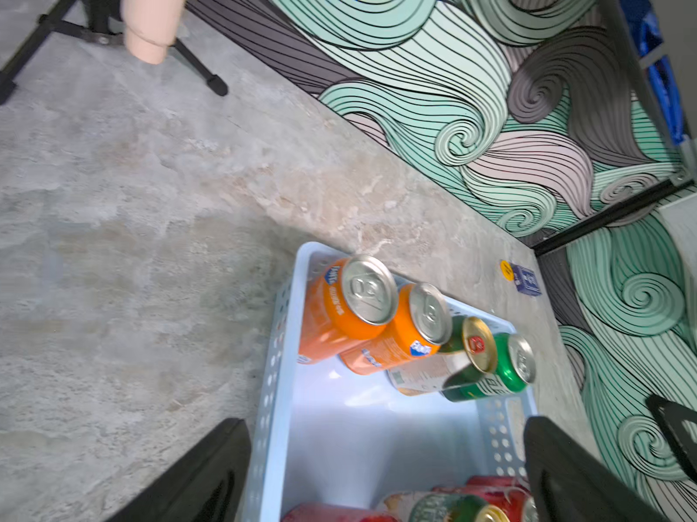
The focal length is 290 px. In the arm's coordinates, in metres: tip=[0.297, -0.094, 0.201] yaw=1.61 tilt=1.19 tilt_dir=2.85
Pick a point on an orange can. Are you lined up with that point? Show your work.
Orange can: at (348, 312)
Spot straight below the gripper: (261, 453)
Offset right in the picture ~ 0.031 m
Offset up in the picture ~ 0.081 m
Picture right, in the arm's axes = (cos(yaw), sin(yaw)) = (cos(1.61), sin(1.61)) = (-0.039, 0.999)
Picture up, in the arm's axes = (-sin(yaw), cos(yaw)) = (-0.999, -0.039)
Move = offset right * picture right + offset up * picture up = 0.031 * (-0.039, 0.999) + 0.081 * (-0.999, -0.039) = (-0.082, 0.028) m
New position = tip + move = (0.297, -0.094) + (-0.082, 0.028) = (0.215, -0.066) m
Distance to move = sqrt((-0.082)**2 + 0.028**2) = 0.087 m
Lined up (within 0.02 m)? 0.087 >= 0.02, so no
